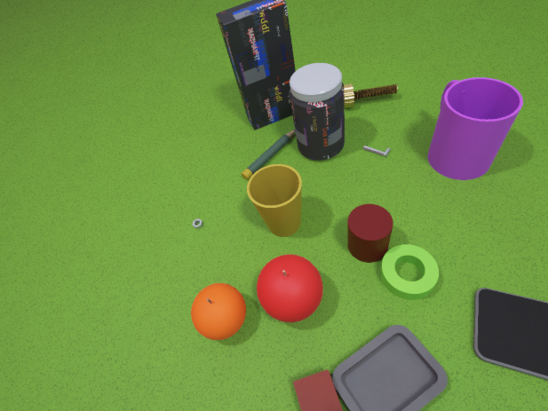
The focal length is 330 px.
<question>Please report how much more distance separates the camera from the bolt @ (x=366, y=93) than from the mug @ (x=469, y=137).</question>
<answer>161 mm</answer>
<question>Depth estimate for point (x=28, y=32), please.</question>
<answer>1049 mm</answer>
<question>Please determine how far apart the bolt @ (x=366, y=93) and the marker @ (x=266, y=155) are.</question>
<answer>201 mm</answer>
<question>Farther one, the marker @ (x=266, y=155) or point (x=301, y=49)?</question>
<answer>point (x=301, y=49)</answer>
